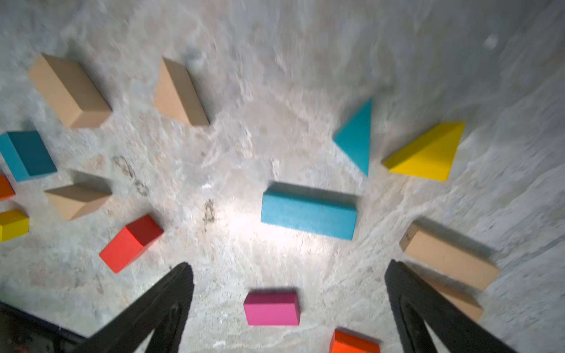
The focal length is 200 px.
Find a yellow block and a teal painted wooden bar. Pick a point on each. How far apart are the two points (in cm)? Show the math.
Yellow block: at (424, 159), depth ~ 15.1 cm
Teal painted wooden bar: at (299, 212), depth ~ 18.9 cm
Difference in the image plane ~ 10.3 cm
Depth difference = 18.9 - 15.1 = 3.8 cm
Distance = sqrt(difference in the image plane**2 + depth difference**2) = sqrt(10.3**2 + 3.8**2) = 11.0 cm
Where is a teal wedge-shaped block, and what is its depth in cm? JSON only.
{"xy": [352, 138], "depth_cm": 15.7}
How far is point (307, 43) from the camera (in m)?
0.174
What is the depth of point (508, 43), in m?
0.153
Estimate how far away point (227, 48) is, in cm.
18.6
